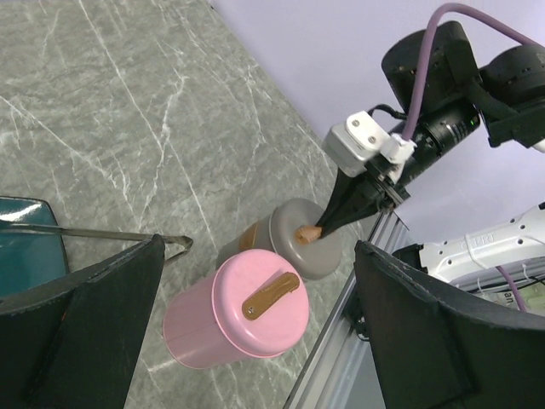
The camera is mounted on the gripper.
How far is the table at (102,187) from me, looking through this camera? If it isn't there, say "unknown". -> 448 mm
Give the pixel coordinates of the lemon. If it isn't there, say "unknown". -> unknown
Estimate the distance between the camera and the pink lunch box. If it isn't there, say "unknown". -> 304 mm
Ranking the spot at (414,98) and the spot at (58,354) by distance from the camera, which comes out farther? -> the spot at (414,98)
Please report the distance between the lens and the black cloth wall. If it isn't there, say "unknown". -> unknown
